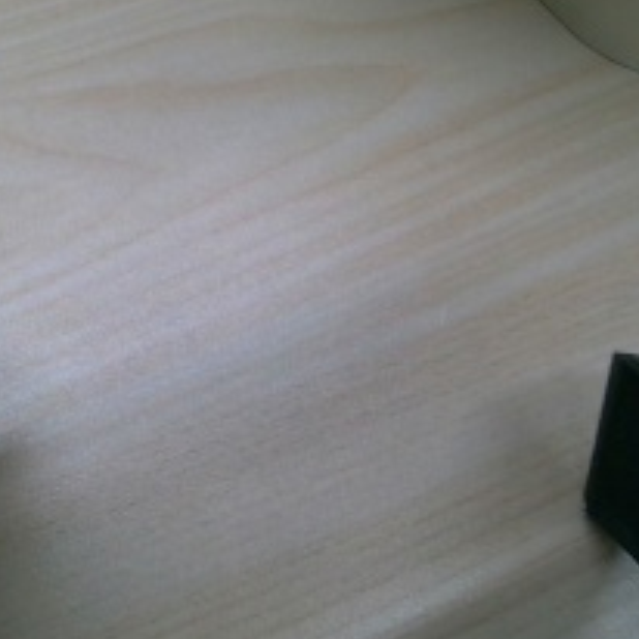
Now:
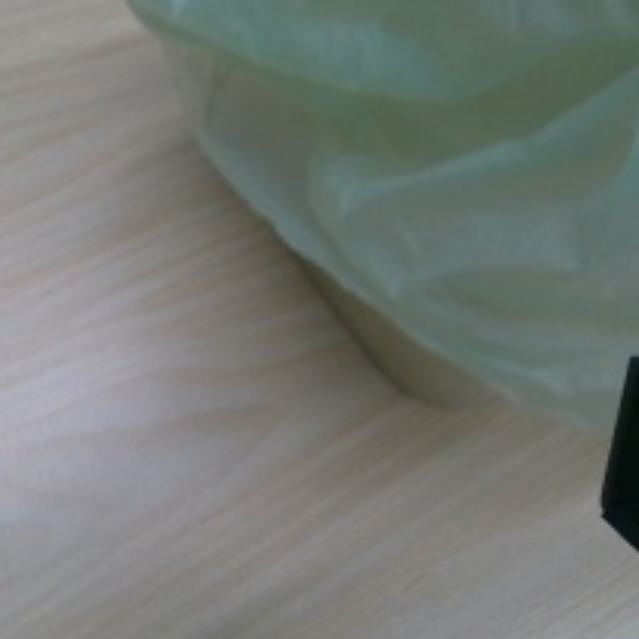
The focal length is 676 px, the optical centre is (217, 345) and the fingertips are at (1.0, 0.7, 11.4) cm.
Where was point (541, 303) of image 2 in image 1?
out of view
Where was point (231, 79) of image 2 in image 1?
out of view
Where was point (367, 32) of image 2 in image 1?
out of view
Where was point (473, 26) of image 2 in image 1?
out of view
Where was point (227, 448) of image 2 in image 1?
[337, 112]
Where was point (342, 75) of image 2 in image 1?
out of view
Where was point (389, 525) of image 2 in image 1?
[585, 224]
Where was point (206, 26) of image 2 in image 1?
out of view
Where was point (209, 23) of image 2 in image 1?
out of view
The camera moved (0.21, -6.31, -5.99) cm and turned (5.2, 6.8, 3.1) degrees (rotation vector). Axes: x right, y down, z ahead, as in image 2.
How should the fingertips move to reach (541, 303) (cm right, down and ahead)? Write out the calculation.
Match in image 1: out of view, so can't triangulate
Depth: about 13.4 cm
Right of the camera = (x - centre x) * depth / focal length = (541 - 217) * 13.4 / 676 = 6.4 cm
Down from the camera = (y - centre y) * depth / focal length = (303 - 345) * 13.4 / 676 = -0.8 cm
From the fingertips = (right, down, depth) - fingertips = (6.4, -0.8, 13.4) - (1.0, 0.7, 11.4) = (5.4, -1.5, 2.0) cm
Is that point where the fingertips would close? no
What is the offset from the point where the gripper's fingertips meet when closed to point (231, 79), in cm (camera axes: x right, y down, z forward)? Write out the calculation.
Match in image 1: out of view, so can't triangulate
Depth: about 17.9 cm
Right of the camera = (x - centre x) * depth / focal length = (231 - 217) * 17.9 / 676 = 0.4 cm
Down from the camera = (y - centre y) * depth / focal length = (79 - 345) * 17.9 / 676 = -7.0 cm
From the fingertips = (right, down, depth) - fingertips = (0.4, -7.0, 17.9) - (1.0, 0.7, 11.4) = (-0.6, -7.7, 6.5) cm
Is that point where the fingertips would close? no
